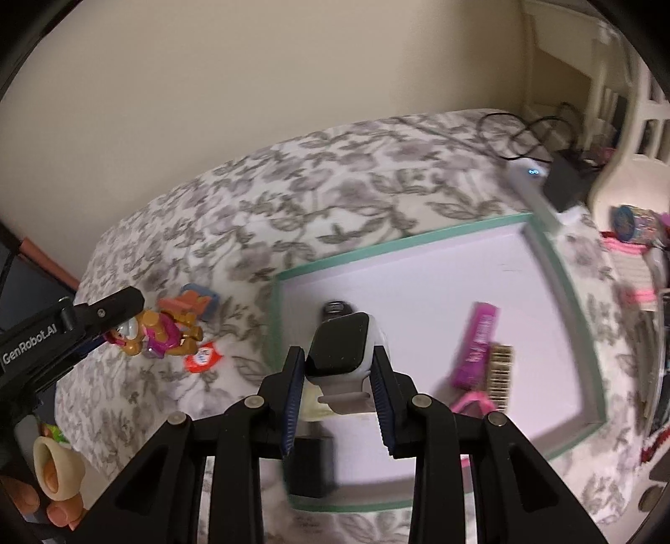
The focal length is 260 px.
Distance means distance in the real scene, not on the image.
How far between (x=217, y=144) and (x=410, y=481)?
645mm

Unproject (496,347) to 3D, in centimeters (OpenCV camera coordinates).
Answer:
(13.6, 5.1, 18.1)

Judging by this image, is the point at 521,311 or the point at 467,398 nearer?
the point at 467,398

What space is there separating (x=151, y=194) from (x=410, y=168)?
668mm

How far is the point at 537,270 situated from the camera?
0.681 feet

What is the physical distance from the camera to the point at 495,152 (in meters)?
0.295

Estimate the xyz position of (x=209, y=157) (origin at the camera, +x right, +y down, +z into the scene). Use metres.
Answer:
(-0.285, -0.298, 0.482)

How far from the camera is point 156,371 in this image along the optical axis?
0.959ft

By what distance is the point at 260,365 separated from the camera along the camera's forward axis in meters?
0.255

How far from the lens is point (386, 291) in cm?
25.0

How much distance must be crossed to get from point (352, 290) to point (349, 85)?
15.43 inches

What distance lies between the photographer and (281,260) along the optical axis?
308 millimetres

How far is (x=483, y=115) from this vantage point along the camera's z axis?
342mm

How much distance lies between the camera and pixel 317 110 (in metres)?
0.411

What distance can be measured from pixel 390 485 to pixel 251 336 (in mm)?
210

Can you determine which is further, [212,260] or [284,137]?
[284,137]

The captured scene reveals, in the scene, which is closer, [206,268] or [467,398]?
[467,398]

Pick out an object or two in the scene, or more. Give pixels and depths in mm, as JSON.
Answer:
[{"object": "rounded-square smartwatch", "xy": [341, 347], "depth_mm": 117}]
